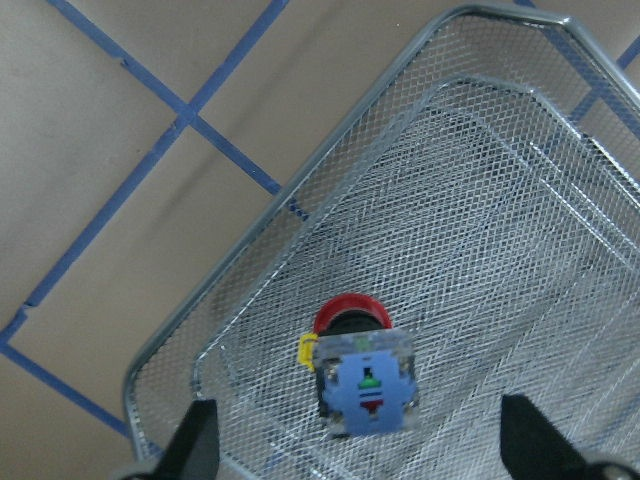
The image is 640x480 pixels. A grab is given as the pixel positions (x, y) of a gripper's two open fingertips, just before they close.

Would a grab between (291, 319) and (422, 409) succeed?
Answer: Yes

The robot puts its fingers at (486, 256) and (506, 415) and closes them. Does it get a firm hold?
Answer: No

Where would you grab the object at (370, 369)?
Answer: [[292, 374], [426, 356]]

